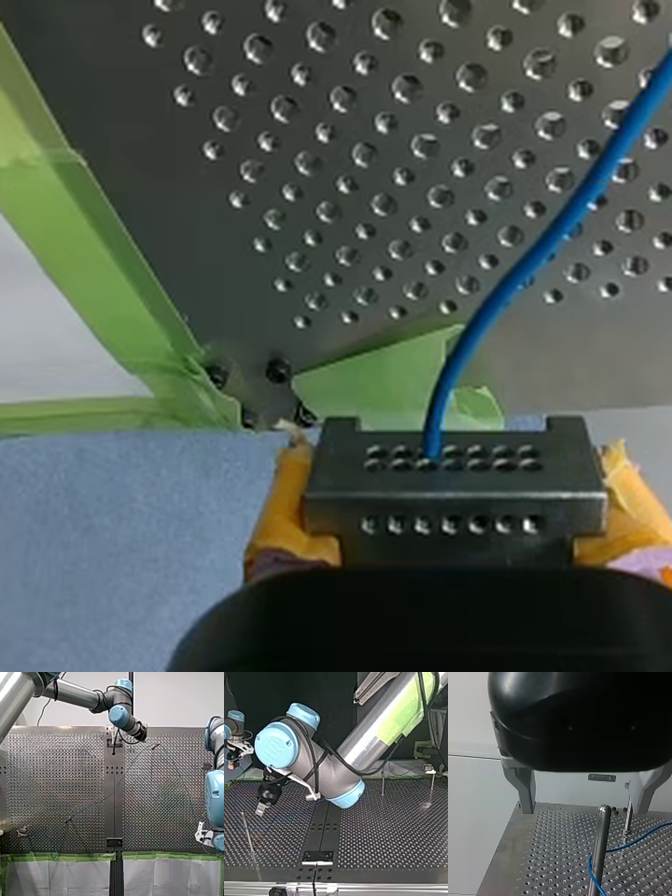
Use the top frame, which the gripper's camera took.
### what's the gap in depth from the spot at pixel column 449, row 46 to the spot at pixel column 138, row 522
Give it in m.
0.243 metres

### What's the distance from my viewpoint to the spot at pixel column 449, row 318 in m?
0.324 metres

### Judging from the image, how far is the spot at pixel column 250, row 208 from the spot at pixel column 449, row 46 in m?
0.095 metres

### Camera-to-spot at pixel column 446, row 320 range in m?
0.325 metres

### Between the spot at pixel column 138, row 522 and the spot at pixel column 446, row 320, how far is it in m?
0.248 metres

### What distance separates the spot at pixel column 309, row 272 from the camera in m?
0.322 metres

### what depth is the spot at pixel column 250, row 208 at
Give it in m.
0.304 metres

